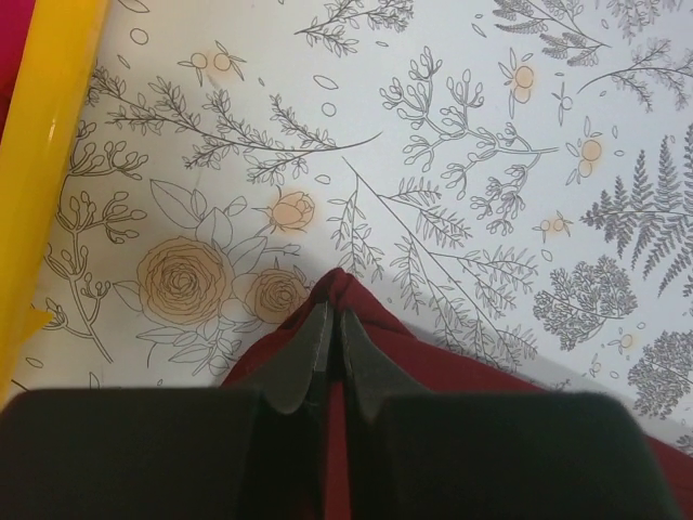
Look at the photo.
nearer to lens (the point at [665, 369] / the point at [628, 172]) = The point at [628, 172]
distance from the point at [483, 492] to the point at [665, 369] = 32.5 cm
closest to lens, the point at [690, 295] or the point at [483, 492] = The point at [483, 492]
estimated depth of the point at [348, 127] = 19.0 cm
